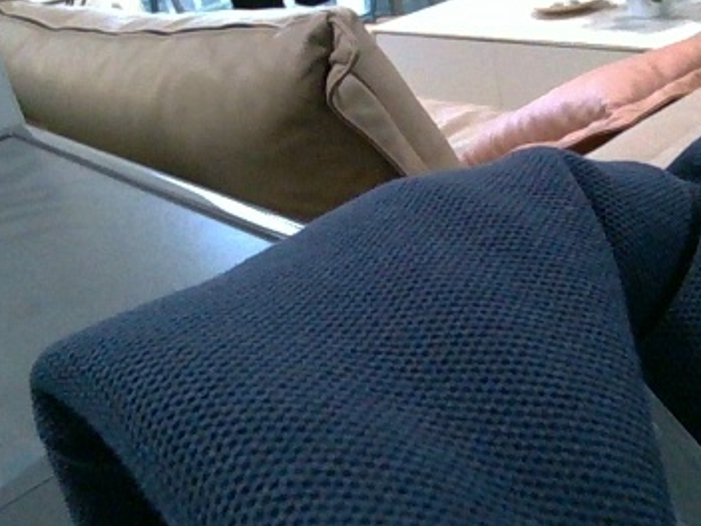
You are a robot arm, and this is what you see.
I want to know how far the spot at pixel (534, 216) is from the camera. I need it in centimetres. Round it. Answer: It's roughly 8 cm from the lens.
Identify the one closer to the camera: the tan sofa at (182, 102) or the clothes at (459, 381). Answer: The clothes is nearer the lens.
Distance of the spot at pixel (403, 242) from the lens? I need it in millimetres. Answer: 78 mm, roughly.
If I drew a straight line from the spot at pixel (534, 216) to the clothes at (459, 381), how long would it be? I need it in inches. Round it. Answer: About 1 in.
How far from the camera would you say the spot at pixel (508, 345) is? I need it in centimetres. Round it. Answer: 7 cm or so.
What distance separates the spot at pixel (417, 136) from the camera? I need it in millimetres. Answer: 739 mm from the camera.
